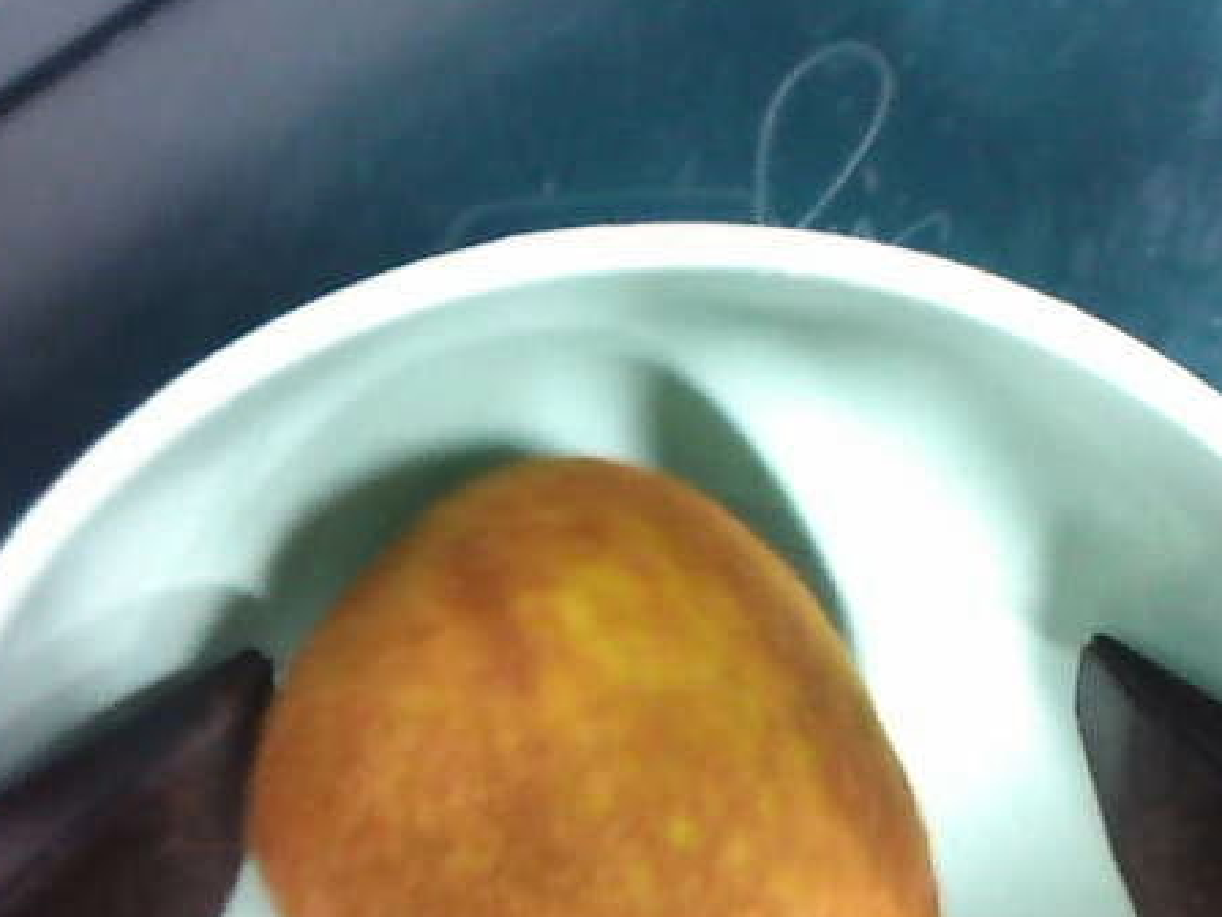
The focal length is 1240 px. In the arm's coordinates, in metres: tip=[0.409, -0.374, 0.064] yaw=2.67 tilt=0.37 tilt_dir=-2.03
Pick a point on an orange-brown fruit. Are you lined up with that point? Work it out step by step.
Orange-brown fruit: pixel (595, 762)
Where the gripper would land: (692, 678)
Gap right in the picture ≈ -0.008 m
Gap up in the picture ≈ -0.002 m
Picture right, in the arm's axes = (cos(yaw), sin(yaw)) = (cos(2.67), sin(2.67)) = (-0.891, 0.454)
Picture up, in the arm's axes = (-sin(yaw), cos(yaw)) = (-0.454, -0.891)
Move = gap right × picture right + gap up × picture up = -0.008 × (-0.891, 0.454) + (-0.002) × (-0.454, -0.891) = (0.008, -0.002) m
New position = tip + move = (0.409, -0.374) + (0.008, -0.002) = (0.417, -0.376) m
Length of the move = √(0.008² + (-0.002)²) = 0.008 m
Lined up (within 0.02 m)? 0.008 < 0.02, so yes
